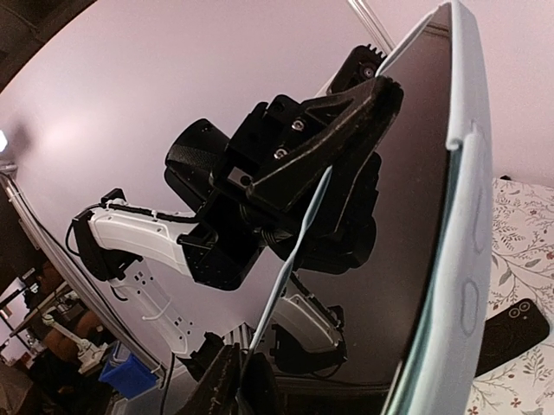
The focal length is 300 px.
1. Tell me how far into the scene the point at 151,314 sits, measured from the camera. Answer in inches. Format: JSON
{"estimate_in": 17.0}
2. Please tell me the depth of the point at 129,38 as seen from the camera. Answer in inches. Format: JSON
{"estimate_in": 22.4}
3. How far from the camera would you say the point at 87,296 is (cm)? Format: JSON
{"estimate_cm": 64.1}
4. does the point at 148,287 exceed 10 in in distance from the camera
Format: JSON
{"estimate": true}
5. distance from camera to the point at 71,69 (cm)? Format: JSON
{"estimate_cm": 55.4}
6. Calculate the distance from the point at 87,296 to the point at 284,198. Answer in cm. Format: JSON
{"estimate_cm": 74.8}
